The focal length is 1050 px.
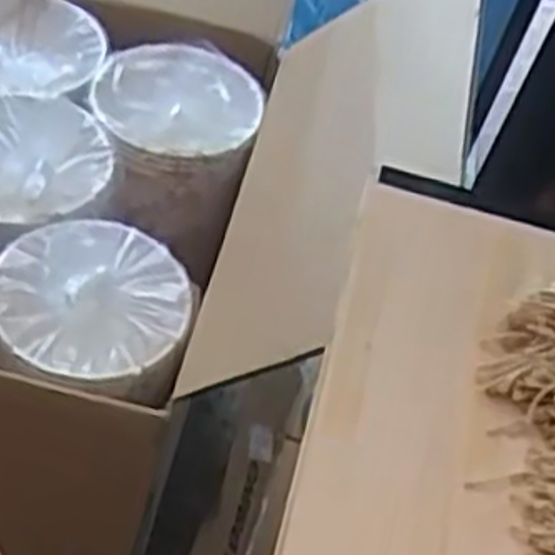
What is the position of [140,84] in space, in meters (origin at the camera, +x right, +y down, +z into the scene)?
(-0.134, -0.188, 1.032)

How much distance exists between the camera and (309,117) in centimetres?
105.4

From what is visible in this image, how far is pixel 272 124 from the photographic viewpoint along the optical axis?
1.098 metres

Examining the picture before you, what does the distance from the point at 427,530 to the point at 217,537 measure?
63.0cm

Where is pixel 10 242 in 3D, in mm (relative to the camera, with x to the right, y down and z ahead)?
(-221, -30, 857)

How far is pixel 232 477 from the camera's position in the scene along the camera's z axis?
119.9 cm

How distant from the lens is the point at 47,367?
786 millimetres

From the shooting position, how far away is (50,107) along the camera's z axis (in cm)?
97.7

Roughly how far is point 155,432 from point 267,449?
0.554m

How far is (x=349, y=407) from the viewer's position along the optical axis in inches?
23.72

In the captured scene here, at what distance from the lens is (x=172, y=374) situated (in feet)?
2.656

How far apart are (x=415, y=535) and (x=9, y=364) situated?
367mm

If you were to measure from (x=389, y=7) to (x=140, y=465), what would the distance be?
49.0 centimetres

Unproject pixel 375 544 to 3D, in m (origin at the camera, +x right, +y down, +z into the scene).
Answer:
(0.049, 0.135, 0.534)

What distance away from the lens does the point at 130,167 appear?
98.6 centimetres

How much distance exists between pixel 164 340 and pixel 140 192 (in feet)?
0.733

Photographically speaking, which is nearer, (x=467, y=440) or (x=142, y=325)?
(x=467, y=440)

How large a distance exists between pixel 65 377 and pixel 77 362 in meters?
0.020

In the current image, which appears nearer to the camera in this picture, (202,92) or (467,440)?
(467,440)

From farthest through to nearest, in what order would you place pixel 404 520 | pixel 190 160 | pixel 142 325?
1. pixel 190 160
2. pixel 142 325
3. pixel 404 520

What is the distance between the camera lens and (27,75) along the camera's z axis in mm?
1015

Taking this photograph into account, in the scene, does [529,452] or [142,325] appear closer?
[529,452]

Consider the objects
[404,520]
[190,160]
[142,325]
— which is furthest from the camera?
[190,160]
